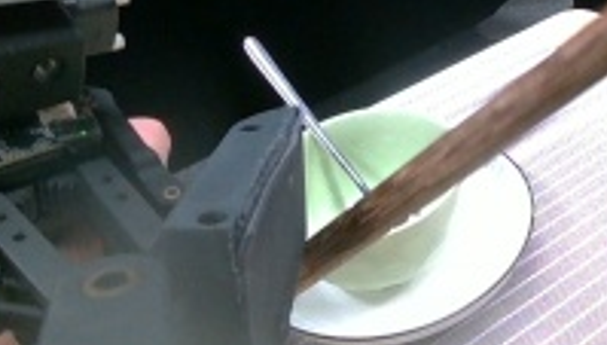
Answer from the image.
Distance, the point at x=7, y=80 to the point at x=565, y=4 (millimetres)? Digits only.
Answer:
1721
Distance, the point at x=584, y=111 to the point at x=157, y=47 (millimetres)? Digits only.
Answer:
995
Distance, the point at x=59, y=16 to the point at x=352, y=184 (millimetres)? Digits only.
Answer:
274
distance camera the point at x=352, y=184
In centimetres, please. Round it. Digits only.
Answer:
44
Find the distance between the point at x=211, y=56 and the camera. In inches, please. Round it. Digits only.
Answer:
55
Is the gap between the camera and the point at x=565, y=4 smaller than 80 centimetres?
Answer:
no
